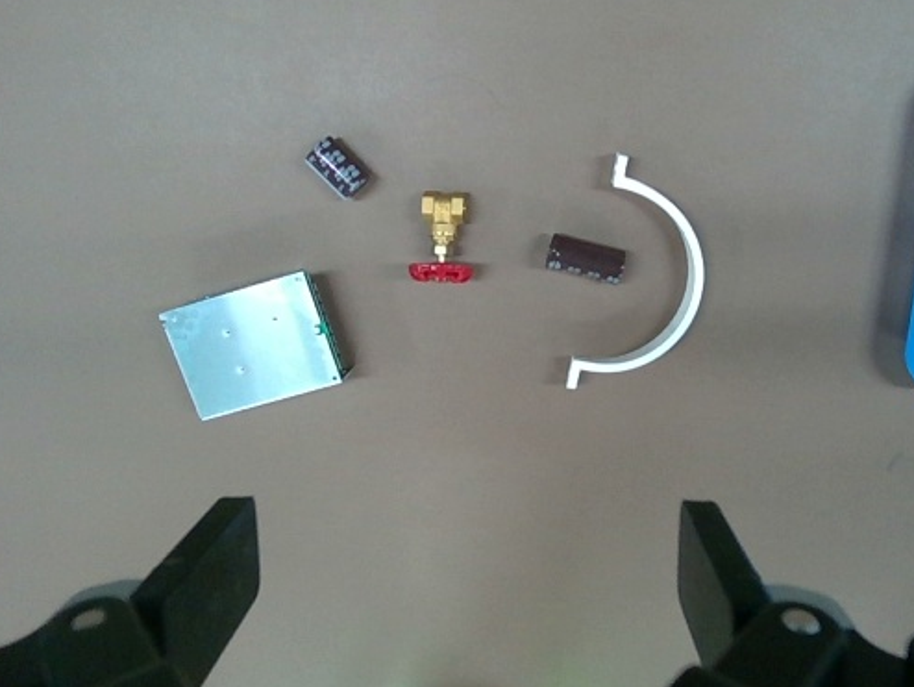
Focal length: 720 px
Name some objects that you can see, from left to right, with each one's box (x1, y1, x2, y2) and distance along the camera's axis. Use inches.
silver metal box: [159, 272, 348, 420]; 23.3 in
brass valve: [422, 191, 468, 263]; 22.9 in
white curved handle: [566, 154, 705, 389]; 23.2 in

